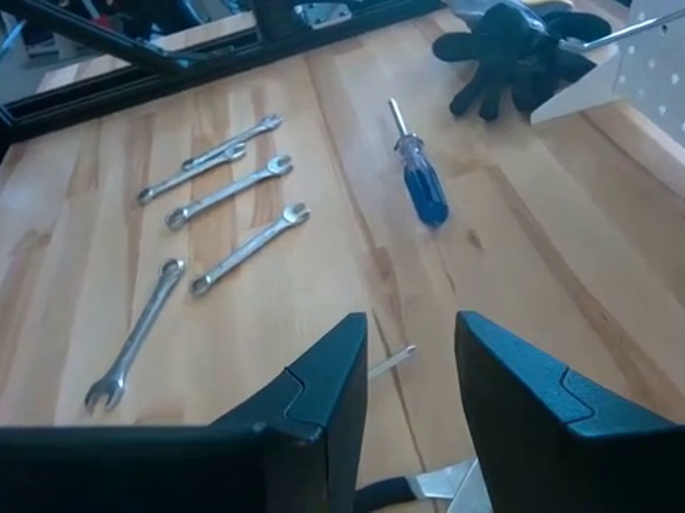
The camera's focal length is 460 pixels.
**The point at 601,193: less than 10 centimetres from camera? Write 1 for yes and 0 for no.**
0

**Compute the depth of the point at 324,100 in camera coordinates. Use cm. Reply in plain English.**
As far as I can tell, the point at 324,100 is 49.3 centimetres from the camera.

**what's the real distance the point at 484,218 to the point at 370,264
Use cm. Reply in plain English.**
The vector from the point at 484,218 to the point at 370,264 has a length of 9.1 centimetres.

**What depth does the camera see the point at 612,321 at? Use cm. Reply in plain English.**
The distance between the camera and the point at 612,321 comes out to 26.5 centimetres.

**distance from camera to the point at 450,231? Use cm. Reply in plain English.**
From where the picture was taken, the point at 450,231 is about 33.9 centimetres away.

**Compute the depth of the point at 150,378 in camera coordinates. Use cm. Reply in plain English.**
As far as I can tell, the point at 150,378 is 32.5 centimetres from the camera.

**Compute the depth of the point at 370,264 in camera coordinates. Use cm. Reply in plain English.**
In camera coordinates, the point at 370,264 has a depth of 33.8 centimetres.

